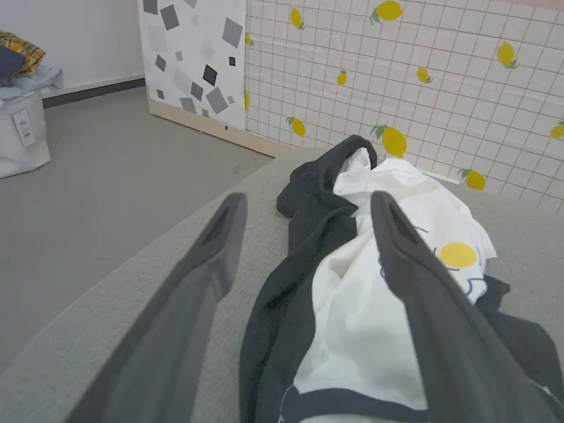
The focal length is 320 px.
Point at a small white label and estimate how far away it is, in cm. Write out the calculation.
Pixel: (21, 117)
Endpoints: (18, 111), (29, 144)
Size in the image = √((29 - 18)² + (144 - 111)²) = 35 px
True size ≈ 11.2 cm
Distance = focal length × true size / size in the image = 320 × 11.2 / 35 = 102.4 cm
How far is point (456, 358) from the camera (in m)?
0.067
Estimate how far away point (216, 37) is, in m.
1.167
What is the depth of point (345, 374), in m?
0.194
